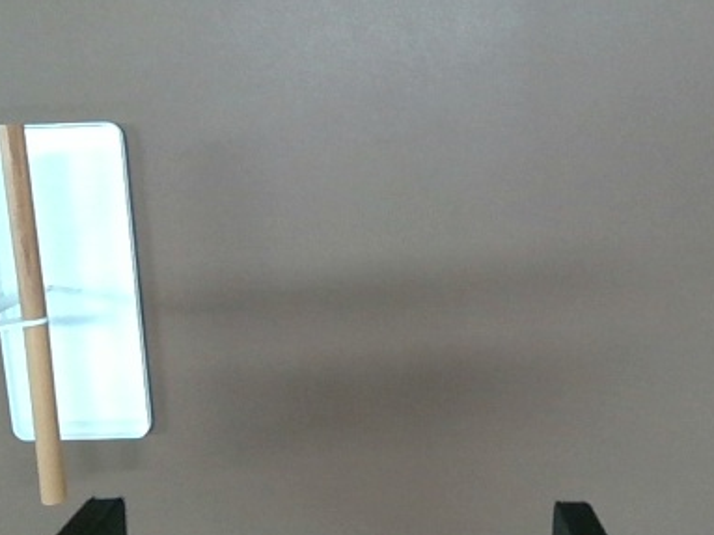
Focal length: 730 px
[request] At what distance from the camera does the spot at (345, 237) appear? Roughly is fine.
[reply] Close to 53 centimeters.
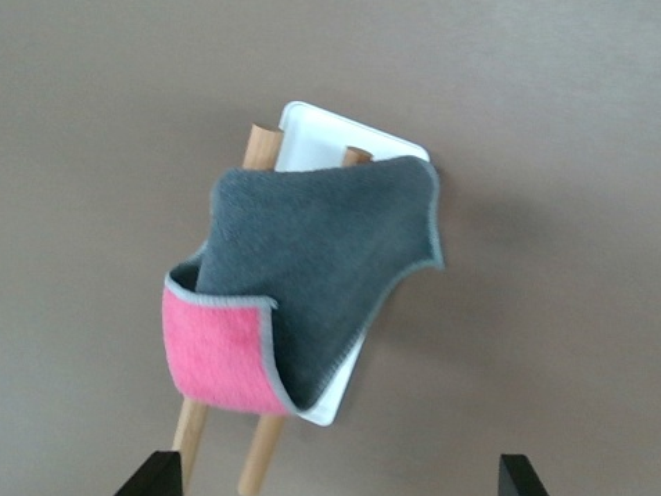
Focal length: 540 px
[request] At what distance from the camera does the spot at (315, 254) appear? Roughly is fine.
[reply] Close to 28 centimeters.
